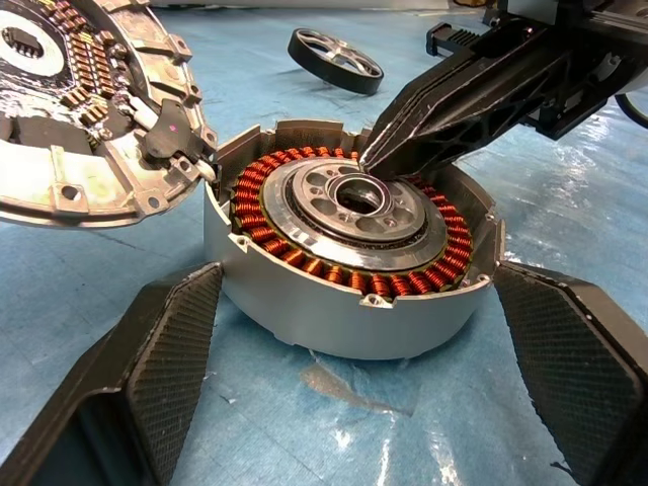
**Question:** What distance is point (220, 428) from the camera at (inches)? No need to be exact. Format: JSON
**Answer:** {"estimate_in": 3}

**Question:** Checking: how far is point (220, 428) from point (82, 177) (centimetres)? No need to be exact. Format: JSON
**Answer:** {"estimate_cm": 6}

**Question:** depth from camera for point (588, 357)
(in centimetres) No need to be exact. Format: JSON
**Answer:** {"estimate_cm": 7}

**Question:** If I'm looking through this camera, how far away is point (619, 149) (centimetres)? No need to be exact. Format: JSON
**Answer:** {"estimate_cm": 30}

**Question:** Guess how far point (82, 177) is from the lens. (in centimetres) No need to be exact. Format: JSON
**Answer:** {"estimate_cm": 8}

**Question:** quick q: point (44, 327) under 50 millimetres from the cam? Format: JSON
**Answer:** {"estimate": false}

